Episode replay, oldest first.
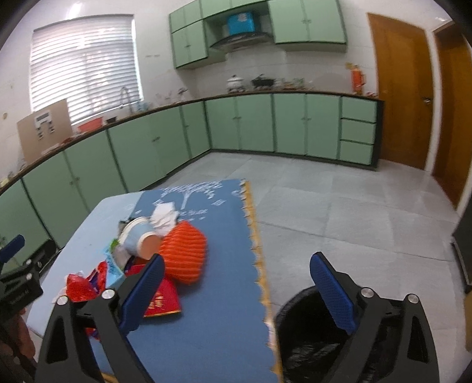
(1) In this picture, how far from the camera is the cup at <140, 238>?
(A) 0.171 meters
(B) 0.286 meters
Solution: B
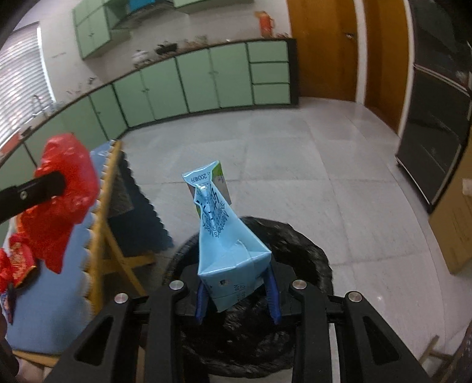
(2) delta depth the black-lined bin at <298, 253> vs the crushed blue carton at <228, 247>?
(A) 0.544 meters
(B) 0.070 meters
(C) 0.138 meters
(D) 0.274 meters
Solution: D
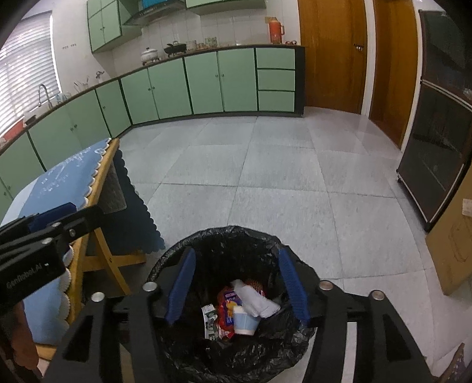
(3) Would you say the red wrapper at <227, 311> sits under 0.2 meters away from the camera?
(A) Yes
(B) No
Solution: B
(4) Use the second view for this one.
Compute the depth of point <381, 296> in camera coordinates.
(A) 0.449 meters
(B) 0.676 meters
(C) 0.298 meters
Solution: A
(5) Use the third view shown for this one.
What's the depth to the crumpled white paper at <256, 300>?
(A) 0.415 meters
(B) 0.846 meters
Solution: A
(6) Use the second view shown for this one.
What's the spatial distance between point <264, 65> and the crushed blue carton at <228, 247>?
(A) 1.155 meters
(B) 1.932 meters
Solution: B
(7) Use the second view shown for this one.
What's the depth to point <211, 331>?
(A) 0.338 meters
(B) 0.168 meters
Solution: A
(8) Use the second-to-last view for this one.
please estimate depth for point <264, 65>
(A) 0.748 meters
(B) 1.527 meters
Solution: B
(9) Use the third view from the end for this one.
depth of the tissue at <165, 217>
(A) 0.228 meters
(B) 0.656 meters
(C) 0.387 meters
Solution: C
